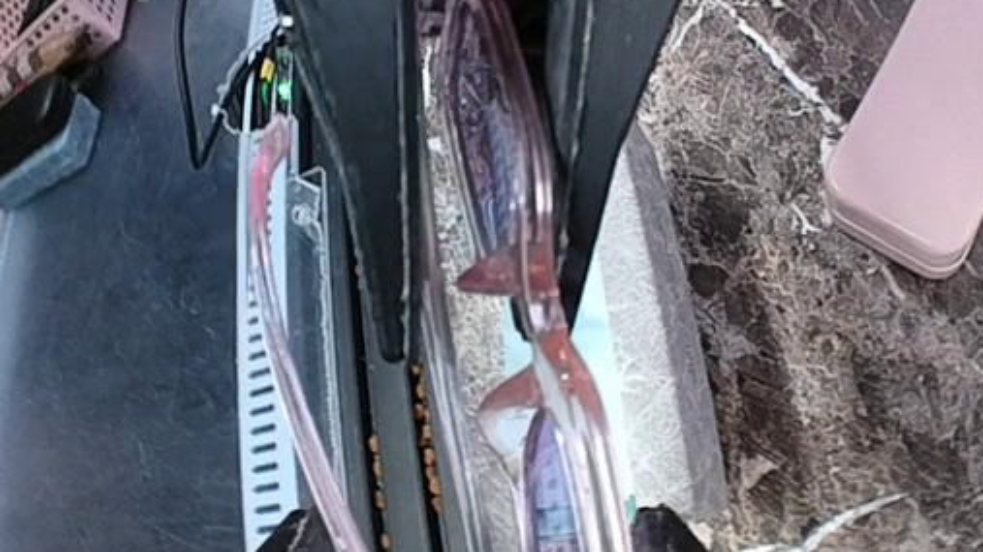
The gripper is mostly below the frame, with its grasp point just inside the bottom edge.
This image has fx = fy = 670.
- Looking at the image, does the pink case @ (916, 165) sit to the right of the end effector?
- Yep.
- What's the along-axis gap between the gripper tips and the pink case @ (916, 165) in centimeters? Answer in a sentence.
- Looking down the gripper's axis, the fingertips are behind the pink case @ (916, 165) by 15.1 cm.
